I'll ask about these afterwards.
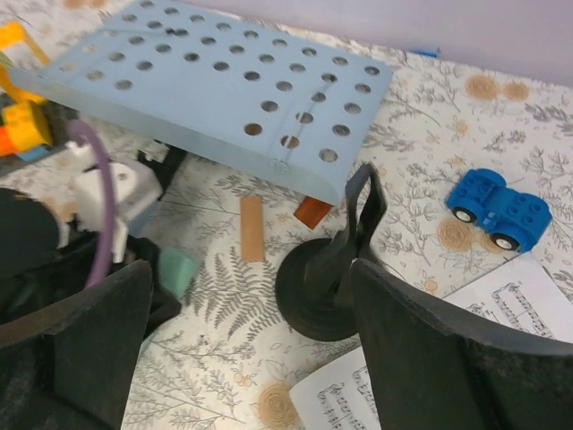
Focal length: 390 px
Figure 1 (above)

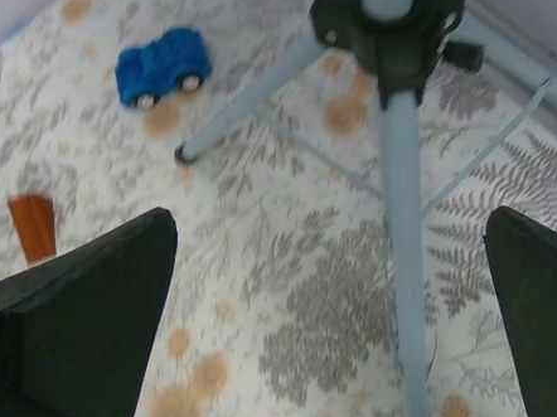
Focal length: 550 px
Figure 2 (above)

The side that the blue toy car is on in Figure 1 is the right.
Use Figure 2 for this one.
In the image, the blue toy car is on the left.
